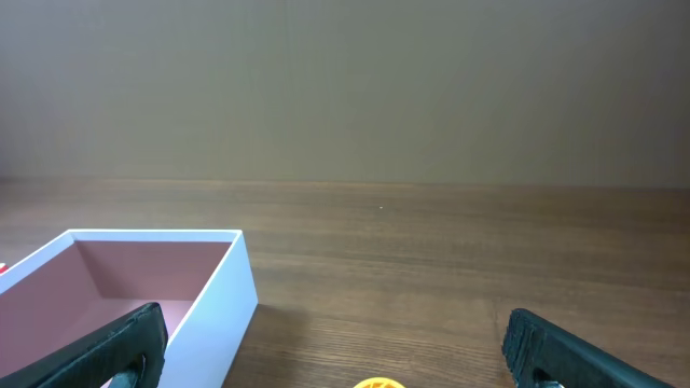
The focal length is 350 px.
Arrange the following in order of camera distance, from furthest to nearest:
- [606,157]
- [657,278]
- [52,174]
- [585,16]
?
[52,174], [606,157], [585,16], [657,278]

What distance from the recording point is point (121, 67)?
624mm

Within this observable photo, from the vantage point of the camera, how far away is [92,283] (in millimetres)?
373

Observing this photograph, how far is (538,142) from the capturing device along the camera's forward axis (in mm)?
550

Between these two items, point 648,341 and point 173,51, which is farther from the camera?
point 173,51

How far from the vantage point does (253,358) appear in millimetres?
309

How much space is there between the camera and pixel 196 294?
0.369 meters

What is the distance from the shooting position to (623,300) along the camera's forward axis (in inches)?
13.57

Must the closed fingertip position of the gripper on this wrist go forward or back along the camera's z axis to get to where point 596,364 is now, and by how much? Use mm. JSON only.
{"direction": "back", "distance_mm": 31}

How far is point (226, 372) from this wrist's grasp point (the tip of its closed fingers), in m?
0.253

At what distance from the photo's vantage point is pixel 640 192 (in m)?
0.541

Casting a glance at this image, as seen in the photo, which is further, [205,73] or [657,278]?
[205,73]

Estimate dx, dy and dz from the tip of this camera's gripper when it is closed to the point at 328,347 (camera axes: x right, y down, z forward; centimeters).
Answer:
(-1.2, 10.5, 22.0)

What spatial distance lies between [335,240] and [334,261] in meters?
0.045

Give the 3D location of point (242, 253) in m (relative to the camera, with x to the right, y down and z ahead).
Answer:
(-0.094, 0.058, 0.331)

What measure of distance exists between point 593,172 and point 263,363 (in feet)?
1.856

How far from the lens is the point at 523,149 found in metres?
0.560

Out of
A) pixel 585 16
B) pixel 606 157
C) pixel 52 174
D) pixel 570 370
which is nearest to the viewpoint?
pixel 570 370

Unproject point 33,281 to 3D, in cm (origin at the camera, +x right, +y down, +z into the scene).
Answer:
(-28.0, 8.1, 31.5)

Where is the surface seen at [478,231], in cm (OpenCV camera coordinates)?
(18.5, 5.2, 47.2)

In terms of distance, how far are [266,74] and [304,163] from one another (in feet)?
0.543

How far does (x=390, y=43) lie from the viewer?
20.67 inches

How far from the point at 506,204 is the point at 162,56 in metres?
0.620

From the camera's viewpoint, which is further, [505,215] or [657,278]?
[505,215]

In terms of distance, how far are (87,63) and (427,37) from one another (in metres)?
0.603

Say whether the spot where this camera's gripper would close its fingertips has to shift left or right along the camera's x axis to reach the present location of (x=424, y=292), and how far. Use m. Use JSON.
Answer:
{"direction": "right", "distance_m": 0.088}

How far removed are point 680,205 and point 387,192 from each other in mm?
421
